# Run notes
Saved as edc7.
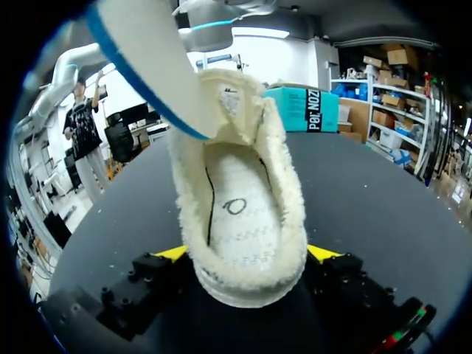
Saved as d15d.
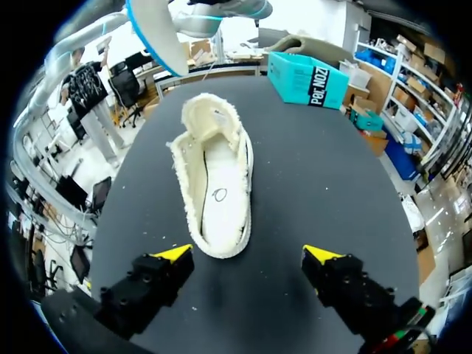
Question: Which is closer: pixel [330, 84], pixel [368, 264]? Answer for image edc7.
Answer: pixel [368, 264]

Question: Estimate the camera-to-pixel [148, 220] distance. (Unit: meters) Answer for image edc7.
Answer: 0.148 metres

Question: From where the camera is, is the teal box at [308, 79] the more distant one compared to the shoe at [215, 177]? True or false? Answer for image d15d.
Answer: true

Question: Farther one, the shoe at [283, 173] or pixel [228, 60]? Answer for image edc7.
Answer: pixel [228, 60]

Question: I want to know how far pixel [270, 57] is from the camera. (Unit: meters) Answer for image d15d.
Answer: 0.500 metres

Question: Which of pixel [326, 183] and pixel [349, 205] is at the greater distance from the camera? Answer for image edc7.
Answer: pixel [326, 183]

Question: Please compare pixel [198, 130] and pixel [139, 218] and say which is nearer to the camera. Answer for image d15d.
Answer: pixel [198, 130]

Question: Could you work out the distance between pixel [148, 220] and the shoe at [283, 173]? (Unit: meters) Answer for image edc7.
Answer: 0.152 metres

